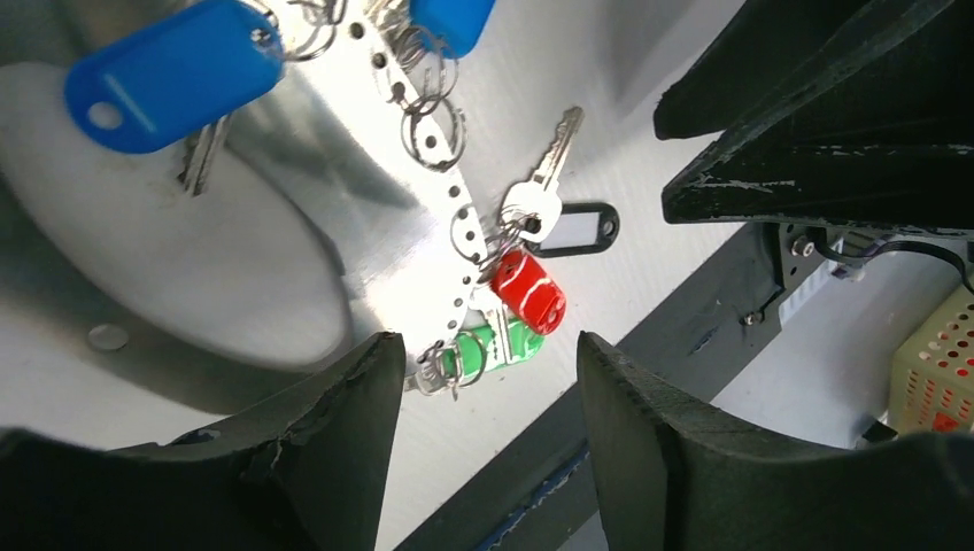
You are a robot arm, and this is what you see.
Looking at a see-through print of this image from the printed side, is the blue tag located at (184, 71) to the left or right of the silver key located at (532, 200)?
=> left
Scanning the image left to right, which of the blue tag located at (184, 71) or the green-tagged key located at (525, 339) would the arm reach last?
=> the green-tagged key
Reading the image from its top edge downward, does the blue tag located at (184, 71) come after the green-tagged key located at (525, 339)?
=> no
